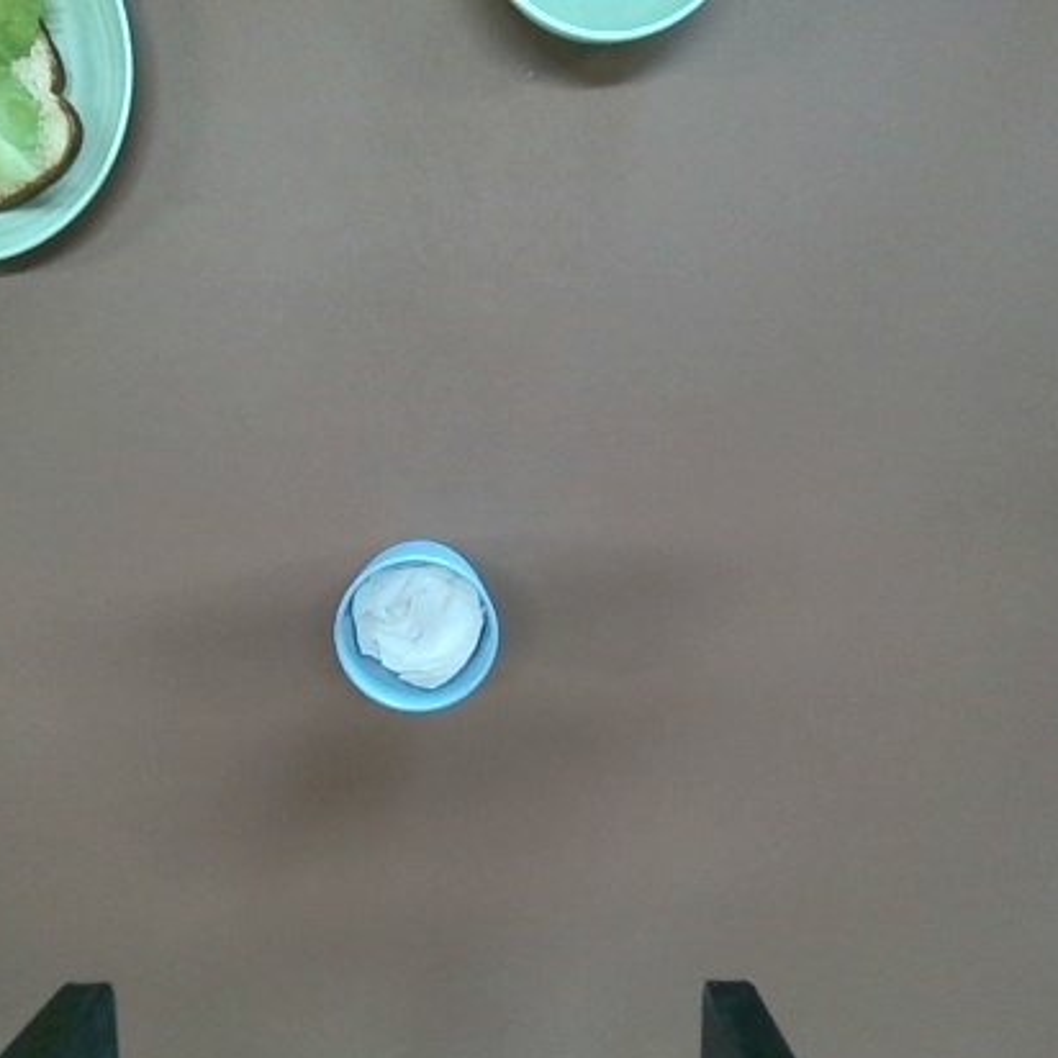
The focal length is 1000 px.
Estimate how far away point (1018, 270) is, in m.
0.547
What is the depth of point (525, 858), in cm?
63.2
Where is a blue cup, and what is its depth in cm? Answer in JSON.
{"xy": [368, 674], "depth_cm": 50.6}
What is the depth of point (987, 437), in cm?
57.1
